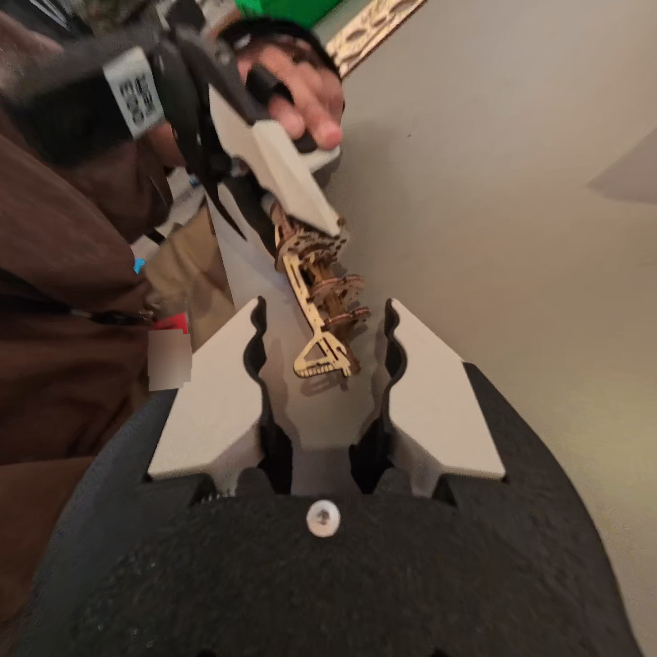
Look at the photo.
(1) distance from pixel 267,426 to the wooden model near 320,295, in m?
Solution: ~0.091 m.
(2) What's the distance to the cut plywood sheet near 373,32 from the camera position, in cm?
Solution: ~32.9 cm.
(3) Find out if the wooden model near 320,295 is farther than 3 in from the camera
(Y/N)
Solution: Y.
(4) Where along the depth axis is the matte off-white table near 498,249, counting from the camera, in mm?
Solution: ~159 mm.
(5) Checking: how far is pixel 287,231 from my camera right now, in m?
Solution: ~0.153 m.
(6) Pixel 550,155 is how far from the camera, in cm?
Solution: ~17.0 cm.
